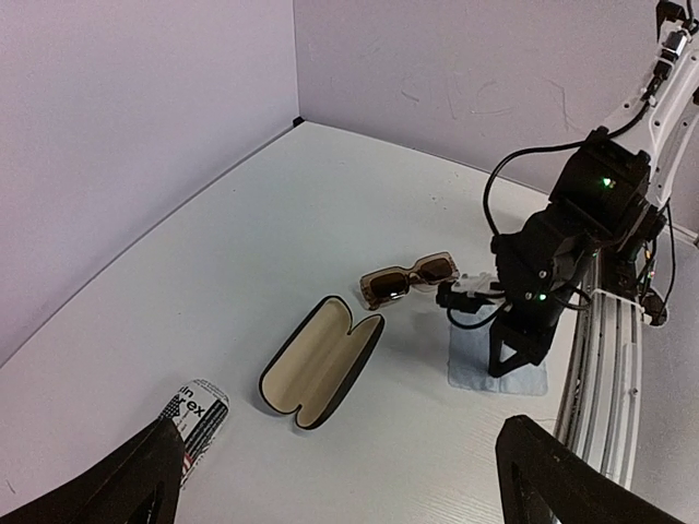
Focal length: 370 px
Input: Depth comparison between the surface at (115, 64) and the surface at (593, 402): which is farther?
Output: the surface at (115, 64)
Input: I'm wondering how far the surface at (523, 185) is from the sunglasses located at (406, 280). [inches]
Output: 17.3 inches
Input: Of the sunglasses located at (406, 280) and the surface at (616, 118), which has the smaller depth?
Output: the surface at (616, 118)
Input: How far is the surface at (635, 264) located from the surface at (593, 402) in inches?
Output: 11.9 inches
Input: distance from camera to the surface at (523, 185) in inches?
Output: 29.4 inches
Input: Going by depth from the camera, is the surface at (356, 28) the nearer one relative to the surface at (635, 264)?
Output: no
